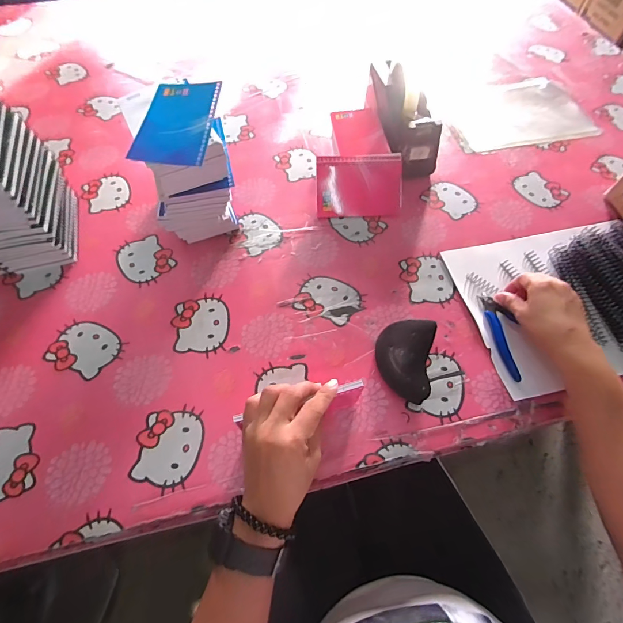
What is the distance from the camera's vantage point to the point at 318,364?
451mm

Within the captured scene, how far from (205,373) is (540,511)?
1205mm

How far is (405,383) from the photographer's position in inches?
16.48

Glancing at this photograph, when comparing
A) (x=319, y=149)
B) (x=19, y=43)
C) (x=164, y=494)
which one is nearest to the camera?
(x=164, y=494)

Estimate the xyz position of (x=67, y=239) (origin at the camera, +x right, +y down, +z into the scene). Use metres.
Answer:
(-0.349, -0.103, 0.511)

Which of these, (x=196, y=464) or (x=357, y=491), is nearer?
(x=196, y=464)

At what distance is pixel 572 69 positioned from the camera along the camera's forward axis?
0.77m

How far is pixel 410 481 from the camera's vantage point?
0.52 m

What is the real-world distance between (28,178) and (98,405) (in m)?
0.29

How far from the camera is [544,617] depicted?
3.412ft

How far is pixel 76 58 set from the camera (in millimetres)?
773

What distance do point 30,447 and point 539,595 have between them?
1.38 metres

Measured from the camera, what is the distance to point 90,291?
49.6 centimetres

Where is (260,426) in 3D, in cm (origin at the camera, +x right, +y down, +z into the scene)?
(-4.4, 10.0, 31.0)

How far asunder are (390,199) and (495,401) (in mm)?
327

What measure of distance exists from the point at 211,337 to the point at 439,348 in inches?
11.62

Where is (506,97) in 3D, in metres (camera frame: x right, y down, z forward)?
(0.411, -0.450, 0.753)

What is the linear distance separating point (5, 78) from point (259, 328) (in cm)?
79.7

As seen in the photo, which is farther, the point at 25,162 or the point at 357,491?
the point at 357,491

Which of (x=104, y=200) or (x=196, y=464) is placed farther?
(x=104, y=200)

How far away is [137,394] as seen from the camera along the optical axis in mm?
433

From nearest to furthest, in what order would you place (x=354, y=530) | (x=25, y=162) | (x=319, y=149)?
(x=25, y=162), (x=354, y=530), (x=319, y=149)

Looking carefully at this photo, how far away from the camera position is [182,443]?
1.335 feet
